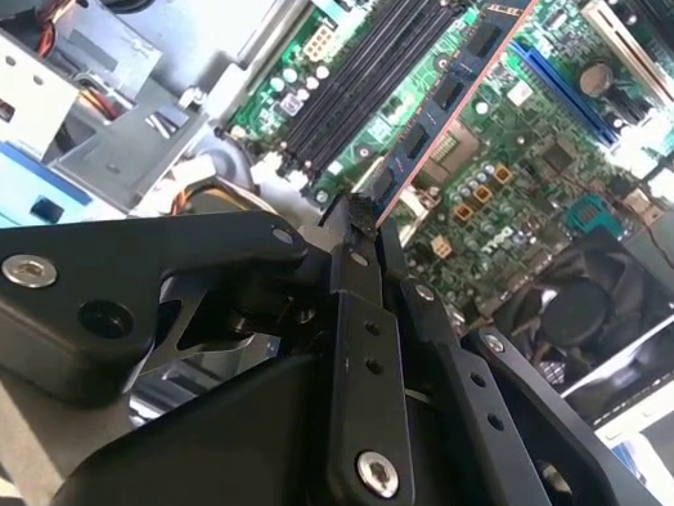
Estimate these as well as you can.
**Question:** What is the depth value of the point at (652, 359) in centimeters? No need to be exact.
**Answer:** About 25 centimeters.

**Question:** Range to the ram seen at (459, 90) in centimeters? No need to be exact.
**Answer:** About 15 centimeters.

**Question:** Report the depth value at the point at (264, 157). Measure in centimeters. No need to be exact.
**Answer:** About 35 centimeters.

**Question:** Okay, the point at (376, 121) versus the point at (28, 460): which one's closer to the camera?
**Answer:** The point at (28, 460).

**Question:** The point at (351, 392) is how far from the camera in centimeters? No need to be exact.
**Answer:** About 7 centimeters.

